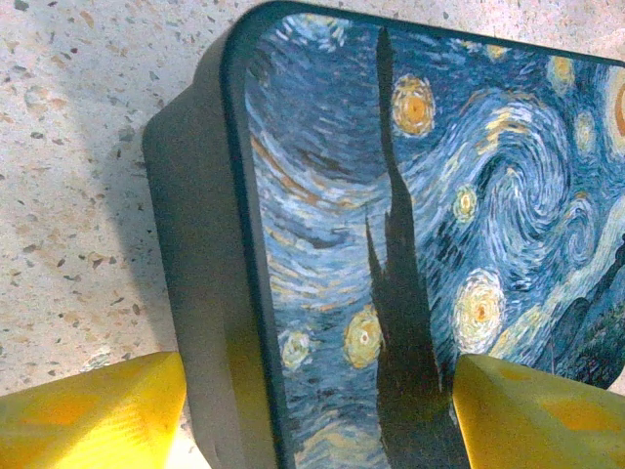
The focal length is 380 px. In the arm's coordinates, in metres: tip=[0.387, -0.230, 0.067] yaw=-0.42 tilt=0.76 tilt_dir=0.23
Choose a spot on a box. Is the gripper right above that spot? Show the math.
Box: at (205, 293)
Going straight down, the gripper lands at: (317, 373)
Offset right in the image ≈ -0.025 m
Offset up in the image ≈ 0.021 m
Image right, in the arm's axes = (cos(yaw), sin(yaw)) = (cos(-0.42), sin(-0.42)) = (0.913, -0.408)
Image up, in the arm's axes = (-sin(yaw), cos(yaw)) = (0.408, 0.913)
Move = offset right × image right + offset up × image up = -0.025 × (0.913, -0.408) + 0.021 × (0.408, 0.913) = (-0.014, 0.029) m
Target = tip + move = (0.387, -0.230) + (-0.014, 0.029) = (0.373, -0.201) m
Length of the move = √((-0.014)² + 0.029²) = 0.032 m
Lined up (within 0.02 m)? 0.032 ≥ 0.02, so no
